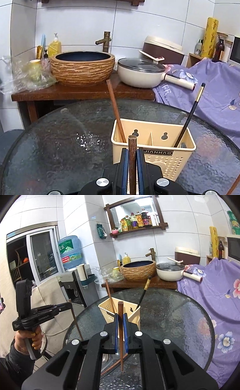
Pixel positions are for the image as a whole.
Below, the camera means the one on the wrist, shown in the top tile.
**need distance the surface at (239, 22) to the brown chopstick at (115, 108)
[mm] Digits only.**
1260

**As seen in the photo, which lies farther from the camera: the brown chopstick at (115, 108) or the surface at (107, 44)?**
surface at (107, 44)

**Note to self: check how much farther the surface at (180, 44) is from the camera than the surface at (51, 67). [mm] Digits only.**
421

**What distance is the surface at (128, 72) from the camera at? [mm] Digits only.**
834

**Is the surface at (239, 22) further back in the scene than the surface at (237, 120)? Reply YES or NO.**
YES

